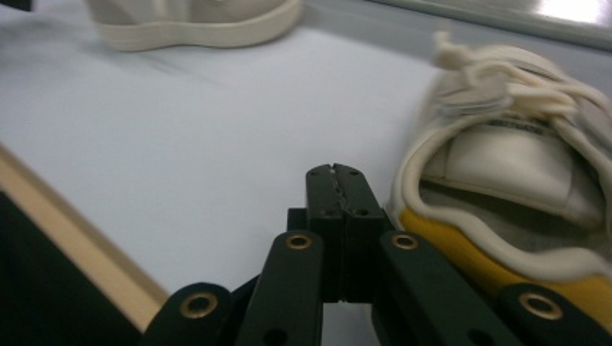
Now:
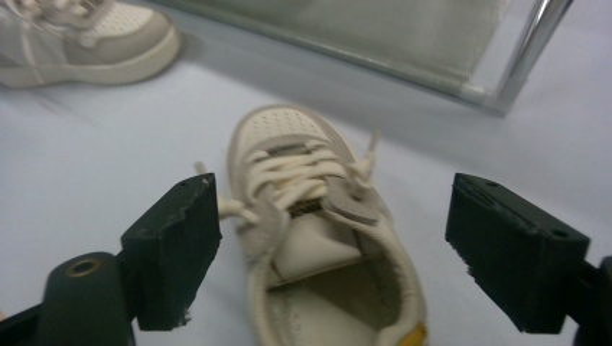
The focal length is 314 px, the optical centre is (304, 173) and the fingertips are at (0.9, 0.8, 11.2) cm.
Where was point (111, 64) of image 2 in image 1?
[236, 21]
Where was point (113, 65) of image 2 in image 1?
[237, 23]
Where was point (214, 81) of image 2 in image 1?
[343, 45]
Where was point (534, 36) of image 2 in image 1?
out of view
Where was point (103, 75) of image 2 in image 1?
[222, 35]
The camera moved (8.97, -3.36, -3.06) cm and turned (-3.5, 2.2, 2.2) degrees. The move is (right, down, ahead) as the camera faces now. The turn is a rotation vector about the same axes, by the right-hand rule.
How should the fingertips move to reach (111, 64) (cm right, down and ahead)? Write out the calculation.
Match in image 1: (236, 21)
Lens distortion: small
Without the rotation = (236, 21) rotated by (3.5, -2.2, -2.2) degrees = (214, -2)
Disparity in x = 214 − 111 = 103 px
Pixels from centre = 214 − 304 = -90 px
Depth = (focal length × move right − pixels from centre × move ahead) ÷ disparity = (314 × 8.97 − (-90) × (-3.06)) ÷ 103 = (2816.58 − 275.4) ÷ 103 = 2541.18 ÷ 103 = 24.7 cm
Right of the camera ≈ -15.3 cm
Down from the camera ≈ -8.7 cm
Offset = (right, down, depth) − fingertips = (-15.3, -8.7, 24.7) − (0.9, 0.8, 11.2) = (-16.2, -9.5, 13.5) cm
If I closed now, would that point be between the fingertips? no
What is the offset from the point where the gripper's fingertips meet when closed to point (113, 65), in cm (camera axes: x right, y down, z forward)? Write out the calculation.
Match in image 1: (237, 23)
Lens distortion: small
Without the rotation = (237, 23) rotated by (3.5, -2.2, -2.2) degrees = (216, 0)
Disparity in x = 216 − 113 = 103 px
Pixels from centre = 216 − 304 = -88 px
Depth = (focal length × move right − pixels from centre × move ahead) ÷ disparity = (314 × 8.97 − (-88) × (-3.06)) ÷ 103 = (2816.58 − 269.28) ÷ 103 = 2547.3 ÷ 103 = 24.7 cm
Right of the camera ≈ -15.2 cm
Down from the camera ≈ -8.7 cm
Offset = (right, down, depth) − fingertips = (-15.2, -8.7, 24.7) − (0.9, 0.8, 11.2) = (-16.1, -9.5, 13.5) cm
If I closed now, would that point be between the fingertips? no
